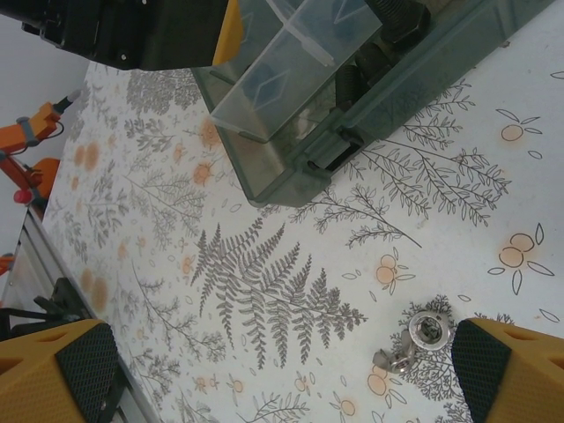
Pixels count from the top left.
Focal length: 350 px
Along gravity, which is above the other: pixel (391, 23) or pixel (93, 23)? Pixel (93, 23).
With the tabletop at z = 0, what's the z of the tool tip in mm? About 114 millimetres.
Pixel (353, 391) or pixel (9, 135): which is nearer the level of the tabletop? Pixel (353, 391).
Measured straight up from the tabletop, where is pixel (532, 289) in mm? About 0 millimetres.
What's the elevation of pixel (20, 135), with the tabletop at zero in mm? About 37 millimetres.
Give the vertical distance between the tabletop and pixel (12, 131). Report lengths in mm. About 49 millimetres.
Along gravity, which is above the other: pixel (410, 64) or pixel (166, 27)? Pixel (166, 27).
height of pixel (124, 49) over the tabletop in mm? About 122 millimetres.
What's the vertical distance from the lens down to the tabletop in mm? About 191 millimetres.
